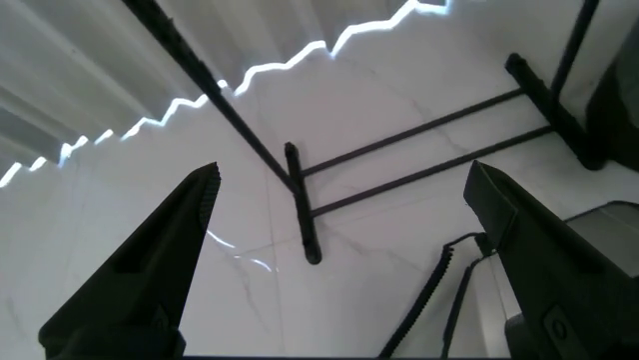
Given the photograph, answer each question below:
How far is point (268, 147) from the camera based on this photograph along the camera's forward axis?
109.6 cm

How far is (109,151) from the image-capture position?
4.383ft

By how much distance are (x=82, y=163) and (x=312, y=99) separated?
3.345 feet

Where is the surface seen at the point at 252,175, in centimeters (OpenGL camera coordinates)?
(-21.1, 2.1, -106.0)

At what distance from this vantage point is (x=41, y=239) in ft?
4.001

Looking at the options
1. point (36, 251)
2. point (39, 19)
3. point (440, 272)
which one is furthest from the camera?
point (36, 251)

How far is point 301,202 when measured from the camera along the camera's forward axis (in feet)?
3.006

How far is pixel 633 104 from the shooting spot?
1.985ft

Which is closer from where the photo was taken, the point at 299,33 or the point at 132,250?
the point at 132,250

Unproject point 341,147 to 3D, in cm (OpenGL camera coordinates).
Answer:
(7.8, 10.6, -100.4)

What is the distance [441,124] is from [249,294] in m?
0.719

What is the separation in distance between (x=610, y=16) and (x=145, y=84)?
1.525 m

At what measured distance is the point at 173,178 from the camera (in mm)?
1159

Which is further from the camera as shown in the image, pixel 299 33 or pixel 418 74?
pixel 299 33

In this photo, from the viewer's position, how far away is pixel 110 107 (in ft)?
4.165

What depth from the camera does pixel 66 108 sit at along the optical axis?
1.247 metres

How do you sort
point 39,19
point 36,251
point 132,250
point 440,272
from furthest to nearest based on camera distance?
point 36,251
point 39,19
point 440,272
point 132,250

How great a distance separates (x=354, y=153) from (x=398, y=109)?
0.199 meters

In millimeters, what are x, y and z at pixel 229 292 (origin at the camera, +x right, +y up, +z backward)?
(-242, -306, -895)

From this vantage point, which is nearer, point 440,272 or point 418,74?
point 440,272

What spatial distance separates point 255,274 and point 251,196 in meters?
0.248

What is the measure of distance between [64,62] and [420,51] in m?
1.205

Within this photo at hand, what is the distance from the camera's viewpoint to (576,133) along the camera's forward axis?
2.536 ft
